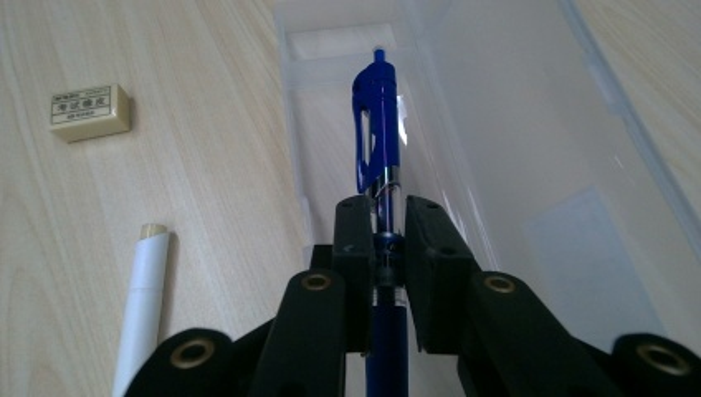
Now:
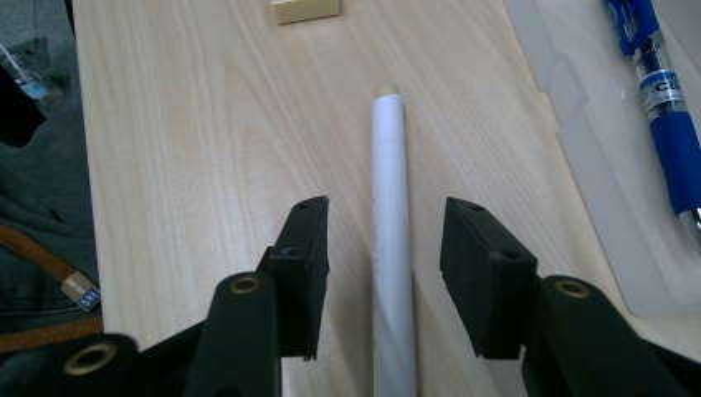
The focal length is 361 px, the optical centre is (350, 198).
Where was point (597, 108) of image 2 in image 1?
hidden
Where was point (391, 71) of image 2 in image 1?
[170, 196]
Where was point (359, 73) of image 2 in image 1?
[140, 199]
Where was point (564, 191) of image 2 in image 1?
hidden
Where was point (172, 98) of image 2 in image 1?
out of view
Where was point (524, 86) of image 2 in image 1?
[291, 209]
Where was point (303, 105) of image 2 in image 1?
[80, 237]
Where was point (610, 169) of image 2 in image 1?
hidden
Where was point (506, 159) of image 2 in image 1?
[261, 290]
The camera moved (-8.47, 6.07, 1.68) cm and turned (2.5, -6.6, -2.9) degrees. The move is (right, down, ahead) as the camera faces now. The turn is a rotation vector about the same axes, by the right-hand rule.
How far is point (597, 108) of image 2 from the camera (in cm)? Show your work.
Same point in image 1: hidden, so can't triangulate
Depth by eye ≈ 14.9 cm
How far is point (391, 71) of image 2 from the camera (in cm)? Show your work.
Same point in image 1: (170, 196)
Lens distortion: small
Without the rotation = (170, 196) rotated by (-2.5, 6.6, 2.9) degrees = (219, 204)
Shift in x = 219 - 391 = -172 px
Pixels from centre = 219 - 350 = -131 px
Depth = (focal length × move right - pixels from centre × move ahead) / shift = (361 × (-8.47) - (-131) × 1.68) / (-172) = (-3057.67 - (-220.08)) / (-172) = -2837.59 / (-172) = 16.5 cm
